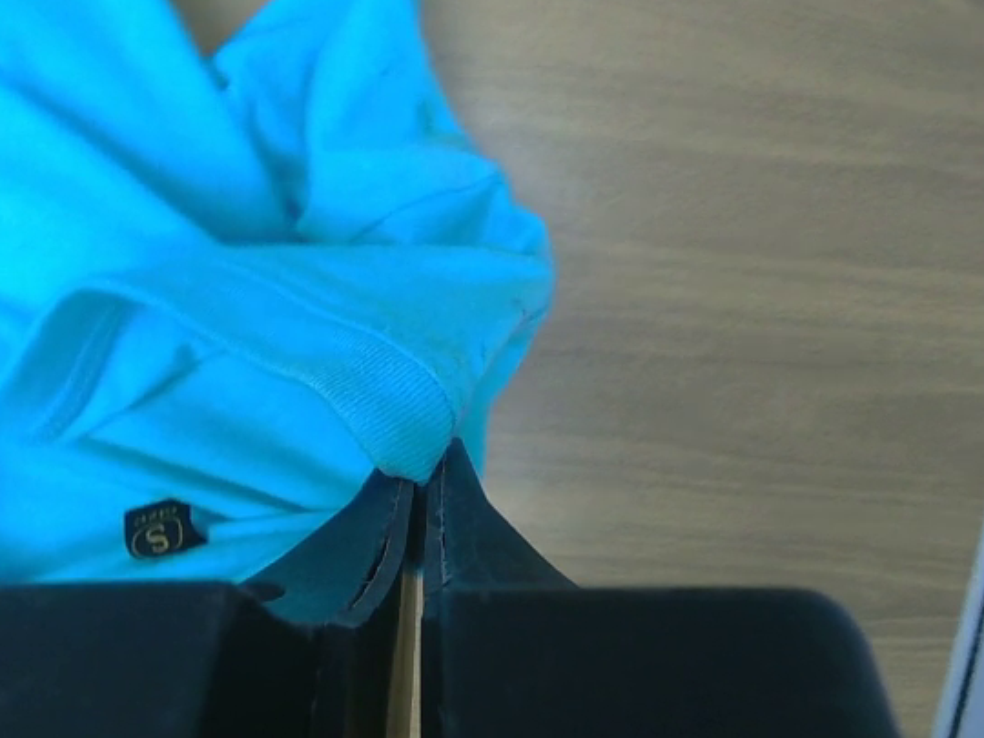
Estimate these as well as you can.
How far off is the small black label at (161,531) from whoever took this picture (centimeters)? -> 18.2 cm.
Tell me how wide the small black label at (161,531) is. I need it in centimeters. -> 1.4 cm.
